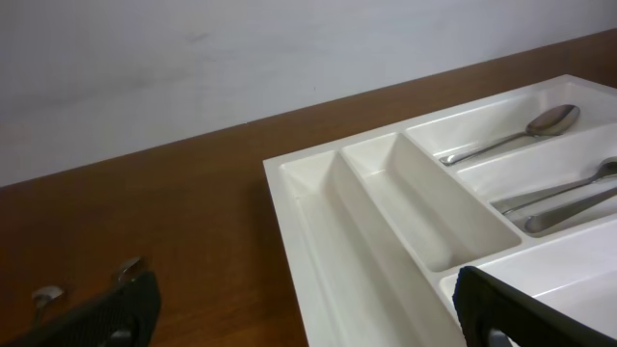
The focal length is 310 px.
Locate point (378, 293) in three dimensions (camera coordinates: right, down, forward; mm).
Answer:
(59, 102, 267)

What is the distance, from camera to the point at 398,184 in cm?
37.8

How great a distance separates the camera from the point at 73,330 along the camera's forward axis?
62mm

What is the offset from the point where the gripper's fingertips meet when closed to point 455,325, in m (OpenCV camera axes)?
(0.091, 0.060, 0.097)

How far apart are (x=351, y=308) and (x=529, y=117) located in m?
0.364

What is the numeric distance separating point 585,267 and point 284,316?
9.51 inches

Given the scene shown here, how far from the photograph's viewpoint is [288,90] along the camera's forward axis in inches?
23.55

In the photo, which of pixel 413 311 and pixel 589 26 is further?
pixel 589 26

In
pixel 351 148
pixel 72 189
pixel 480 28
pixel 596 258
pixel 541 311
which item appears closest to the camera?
pixel 541 311

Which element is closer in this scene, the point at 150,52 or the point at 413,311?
the point at 413,311

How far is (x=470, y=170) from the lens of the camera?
0.319 metres

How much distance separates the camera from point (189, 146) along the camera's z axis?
0.569 meters

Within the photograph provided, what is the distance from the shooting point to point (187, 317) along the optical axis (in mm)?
279

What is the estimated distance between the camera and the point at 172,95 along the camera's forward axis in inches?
21.84

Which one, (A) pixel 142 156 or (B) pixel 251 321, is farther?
(A) pixel 142 156

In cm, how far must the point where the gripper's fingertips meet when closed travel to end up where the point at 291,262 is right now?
16.1

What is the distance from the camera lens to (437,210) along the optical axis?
324mm

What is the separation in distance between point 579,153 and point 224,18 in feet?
1.725

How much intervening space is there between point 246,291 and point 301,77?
0.422m

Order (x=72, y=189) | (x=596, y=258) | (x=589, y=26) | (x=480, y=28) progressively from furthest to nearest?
(x=589, y=26) → (x=480, y=28) → (x=72, y=189) → (x=596, y=258)

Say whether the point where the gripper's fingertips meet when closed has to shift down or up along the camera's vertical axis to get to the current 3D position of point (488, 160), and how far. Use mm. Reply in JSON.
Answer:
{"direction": "up", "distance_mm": 48}

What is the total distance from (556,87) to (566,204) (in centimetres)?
20.0

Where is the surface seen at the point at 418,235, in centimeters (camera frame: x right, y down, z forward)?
(10.8, 6.1, 31.0)

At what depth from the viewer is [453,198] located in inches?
11.76

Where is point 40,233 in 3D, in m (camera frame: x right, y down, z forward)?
(-0.371, 0.082, 0.426)

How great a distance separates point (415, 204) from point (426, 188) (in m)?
0.022

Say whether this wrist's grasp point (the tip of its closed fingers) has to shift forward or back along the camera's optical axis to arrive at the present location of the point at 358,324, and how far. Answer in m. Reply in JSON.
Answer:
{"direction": "forward", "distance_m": 0.153}
